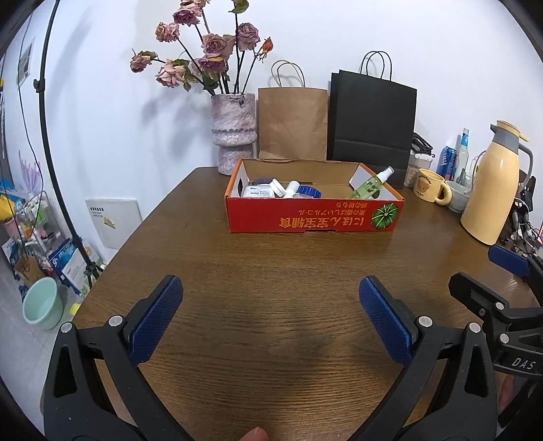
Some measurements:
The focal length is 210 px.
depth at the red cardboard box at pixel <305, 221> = 34.6 cm
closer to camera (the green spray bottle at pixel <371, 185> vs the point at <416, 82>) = the green spray bottle at pixel <371, 185>
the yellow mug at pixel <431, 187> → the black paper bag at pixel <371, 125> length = 25.2 cm
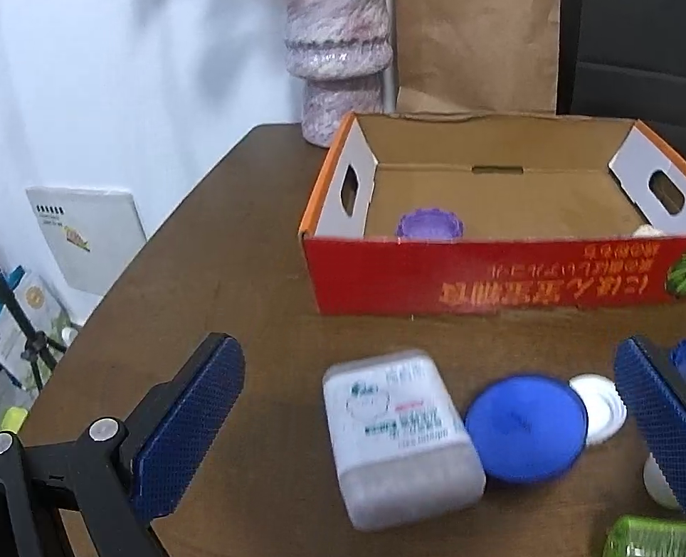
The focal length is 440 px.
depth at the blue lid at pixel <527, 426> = 20.1 cm
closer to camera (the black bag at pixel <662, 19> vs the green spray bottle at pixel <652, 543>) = the green spray bottle
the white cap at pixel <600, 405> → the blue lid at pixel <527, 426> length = 5.0 cm
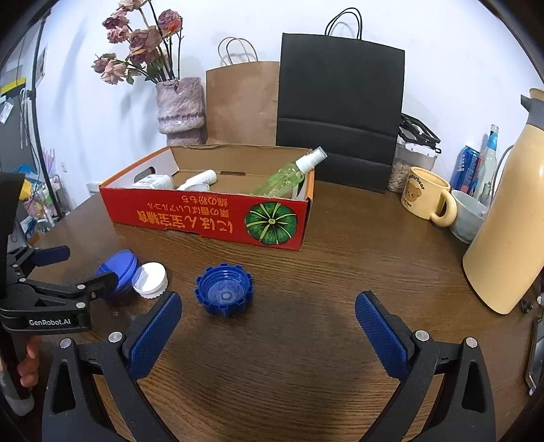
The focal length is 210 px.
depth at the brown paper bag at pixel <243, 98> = 41.4 cm
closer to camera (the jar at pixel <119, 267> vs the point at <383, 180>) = the jar at pixel <119, 267>
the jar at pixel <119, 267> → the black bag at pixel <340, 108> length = 43.4 cm
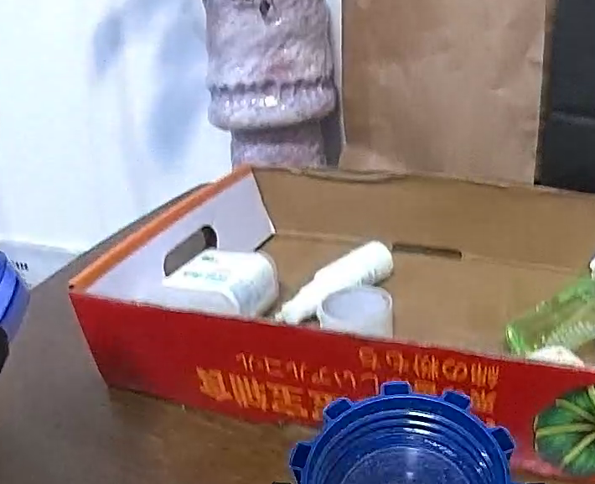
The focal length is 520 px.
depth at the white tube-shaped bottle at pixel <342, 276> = 34.0 cm
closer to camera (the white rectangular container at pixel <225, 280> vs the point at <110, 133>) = the white rectangular container at pixel <225, 280>
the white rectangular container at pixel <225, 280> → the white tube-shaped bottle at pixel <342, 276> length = 7.9 cm
